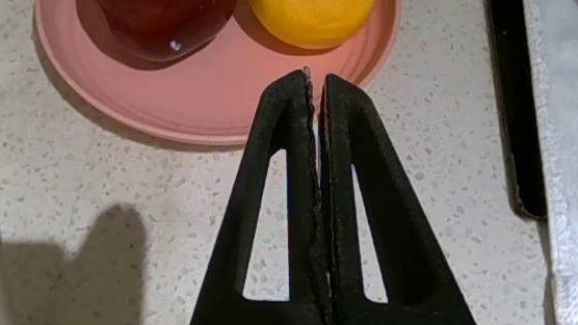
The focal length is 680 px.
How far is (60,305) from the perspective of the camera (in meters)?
0.28

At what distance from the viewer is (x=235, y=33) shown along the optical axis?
1.179 ft

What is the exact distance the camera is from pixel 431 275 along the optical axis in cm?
9.0

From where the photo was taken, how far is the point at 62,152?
319 mm

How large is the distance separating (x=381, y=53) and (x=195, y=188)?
0.12 metres

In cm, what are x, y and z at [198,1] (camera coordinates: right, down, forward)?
(-4.4, -7.7, 31.5)

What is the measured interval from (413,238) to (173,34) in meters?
0.25

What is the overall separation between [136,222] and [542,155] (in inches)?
7.72

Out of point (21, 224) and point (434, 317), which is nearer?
point (434, 317)

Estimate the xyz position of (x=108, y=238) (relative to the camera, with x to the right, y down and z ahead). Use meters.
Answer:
(-0.082, 0.034, 0.300)

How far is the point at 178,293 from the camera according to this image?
29.1 centimetres

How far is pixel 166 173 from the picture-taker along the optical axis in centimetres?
31.9

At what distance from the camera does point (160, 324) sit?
0.28m

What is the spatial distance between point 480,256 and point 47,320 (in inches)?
7.58

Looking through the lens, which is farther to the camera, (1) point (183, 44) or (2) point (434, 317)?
(1) point (183, 44)

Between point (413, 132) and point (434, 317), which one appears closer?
point (434, 317)

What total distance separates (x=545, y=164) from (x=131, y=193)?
198 millimetres

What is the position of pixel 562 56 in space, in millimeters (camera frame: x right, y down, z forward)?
(145, -57, 368)

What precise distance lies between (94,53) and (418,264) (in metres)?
0.28

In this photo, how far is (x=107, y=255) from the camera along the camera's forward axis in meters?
0.30

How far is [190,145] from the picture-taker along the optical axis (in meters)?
0.33
